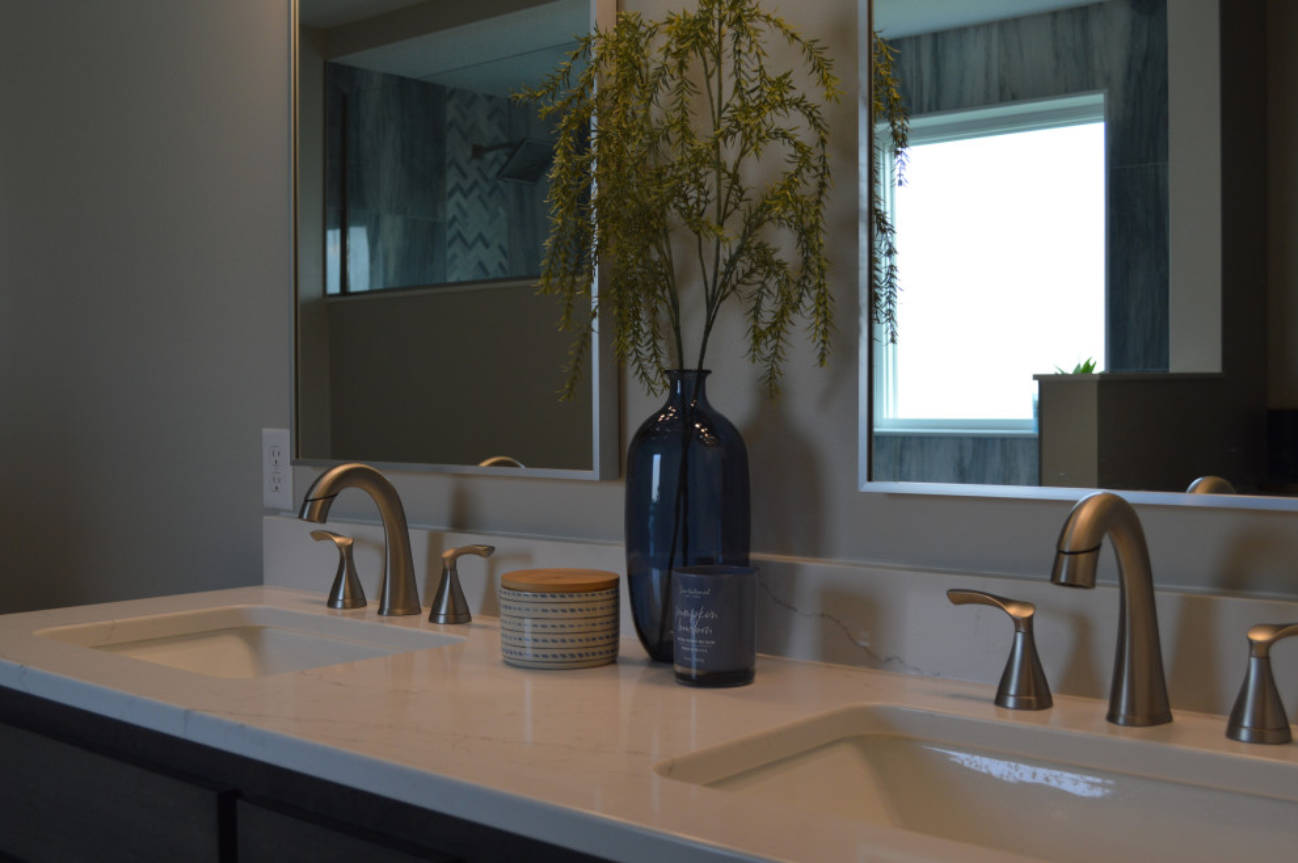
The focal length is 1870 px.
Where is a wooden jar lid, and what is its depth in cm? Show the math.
Pixel: (559, 580)
Endpoints: (501, 580), (616, 580)
Size in pixels = 616 - 501 = 115 px
Physical size ~ 10.8 cm
Distance from the camera = focal length * physical size / size in pixels = 1870 * 10.8 / 115 = 175.6 cm
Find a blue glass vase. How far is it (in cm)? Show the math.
Pixel: (681, 504)
Endpoints: (654, 659), (704, 373)
Size in pixels = sqrt((704 - 654)**2 + (659 - 373)**2) = 290 px
Physical size ~ 26.7 cm
Distance from the camera = focal length * physical size / size in pixels = 1870 * 26.7 / 290 = 172.2 cm
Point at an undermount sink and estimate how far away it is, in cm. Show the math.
Pixel: (249, 640)
Endpoints: (37, 632), (462, 640)
Size in pixels = sqrt((462 - 37)**2 + (640 - 632)**2) = 425 px
Physical size ~ 46.6 cm
Distance from the camera = focal length * physical size / size in pixels = 1870 * 46.6 / 425 = 205.0 cm
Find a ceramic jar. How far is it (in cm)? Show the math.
Pixel: (559, 618)
Endpoints: (501, 619), (618, 617)
Size in pixels = sqrt((618 - 501)**2 + (619 - 617)**2) = 117 px
Physical size ~ 10.7 cm
Distance from the camera = focal length * physical size / size in pixels = 1870 * 10.7 / 117 = 171.0 cm
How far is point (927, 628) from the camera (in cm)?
166.7
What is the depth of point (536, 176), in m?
1.974
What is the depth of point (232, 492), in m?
2.457
